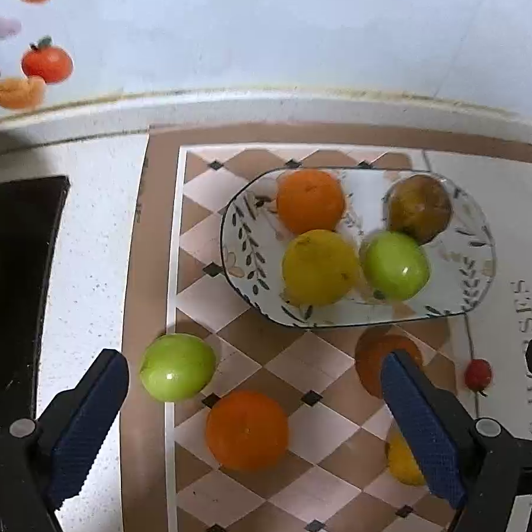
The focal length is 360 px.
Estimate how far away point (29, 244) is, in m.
0.330
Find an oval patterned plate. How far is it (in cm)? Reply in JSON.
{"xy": [469, 287], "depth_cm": 30.3}
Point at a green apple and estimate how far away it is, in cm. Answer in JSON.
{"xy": [178, 367], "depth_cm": 24.9}
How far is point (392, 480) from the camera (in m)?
0.251
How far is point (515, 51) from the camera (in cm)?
28.0
